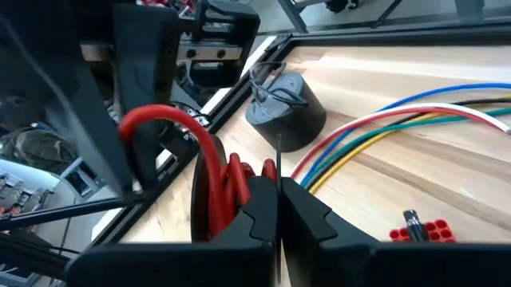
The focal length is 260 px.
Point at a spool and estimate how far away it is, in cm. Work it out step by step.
Pixel: (275, 116)
Edge pixels: (258, 131), (314, 94)
Size in the image = √((314 − 258)² + (131 − 94)²) = 67 px
Physical size ≈ 9.7 cm
Depth = focal length × physical size / size in the image = 260 × 9.7 / 67 = 37.6 cm
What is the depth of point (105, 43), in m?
0.121
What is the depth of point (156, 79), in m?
0.112
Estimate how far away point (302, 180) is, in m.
0.350
